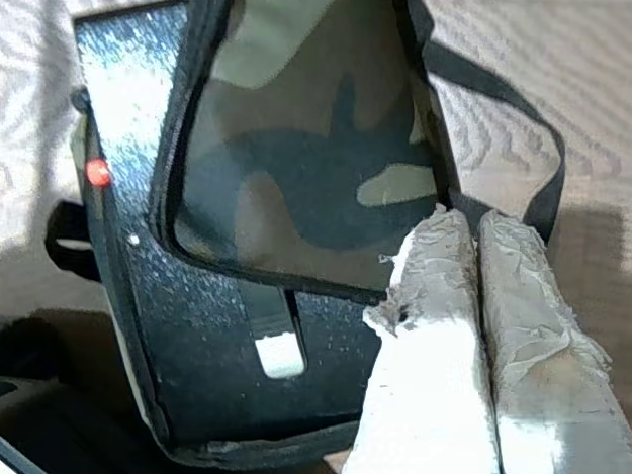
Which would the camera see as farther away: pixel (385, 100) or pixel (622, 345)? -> Pixel (622, 345)
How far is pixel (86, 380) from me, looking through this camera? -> 0.596 m
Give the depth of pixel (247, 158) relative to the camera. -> 0.352 m
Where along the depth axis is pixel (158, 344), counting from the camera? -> 0.419 m
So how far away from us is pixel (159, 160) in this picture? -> 0.348 m
